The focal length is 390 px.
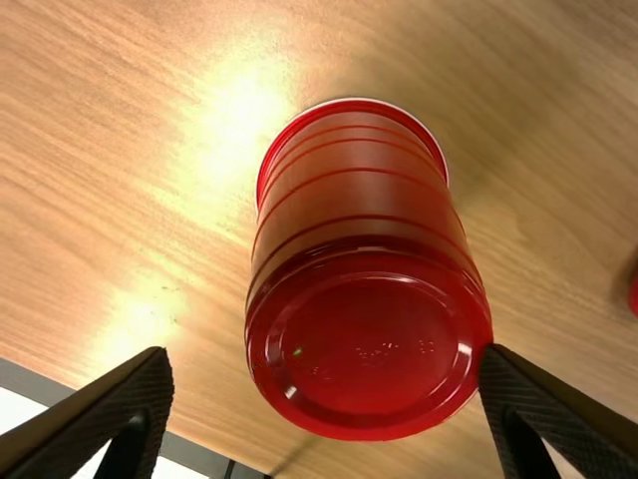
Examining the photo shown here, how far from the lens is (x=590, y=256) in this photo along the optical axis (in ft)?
0.668

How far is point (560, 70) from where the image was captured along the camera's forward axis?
165 mm

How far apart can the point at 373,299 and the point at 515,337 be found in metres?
0.185

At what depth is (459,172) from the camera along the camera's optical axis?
0.620 ft

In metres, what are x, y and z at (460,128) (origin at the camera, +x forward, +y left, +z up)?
(0.180, -0.064, 0.051)

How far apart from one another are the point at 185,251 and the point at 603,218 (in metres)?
0.222

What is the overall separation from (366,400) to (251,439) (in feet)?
0.757

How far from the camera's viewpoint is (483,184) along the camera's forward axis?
191 millimetres

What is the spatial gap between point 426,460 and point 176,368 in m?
0.194

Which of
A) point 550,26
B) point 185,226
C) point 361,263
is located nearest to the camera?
point 361,263

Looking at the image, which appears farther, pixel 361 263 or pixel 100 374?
pixel 100 374

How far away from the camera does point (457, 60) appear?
0.548 feet

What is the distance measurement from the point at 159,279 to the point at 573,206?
229 millimetres

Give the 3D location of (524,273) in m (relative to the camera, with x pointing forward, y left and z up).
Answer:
(0.212, -0.110, -0.020)

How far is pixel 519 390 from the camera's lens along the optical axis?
7.0 cm

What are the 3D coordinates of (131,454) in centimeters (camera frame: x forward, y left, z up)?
(6.8, 3.4, -3.8)

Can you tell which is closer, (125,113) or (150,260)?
(125,113)

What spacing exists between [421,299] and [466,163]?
0.401 ft

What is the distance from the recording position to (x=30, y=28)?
17.5cm

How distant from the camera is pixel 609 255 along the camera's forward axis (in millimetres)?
203

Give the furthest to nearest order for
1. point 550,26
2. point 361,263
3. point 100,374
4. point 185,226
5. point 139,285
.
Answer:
point 100,374 → point 139,285 → point 185,226 → point 550,26 → point 361,263

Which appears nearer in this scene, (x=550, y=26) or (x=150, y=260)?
(x=550, y=26)

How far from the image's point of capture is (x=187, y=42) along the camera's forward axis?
0.565ft
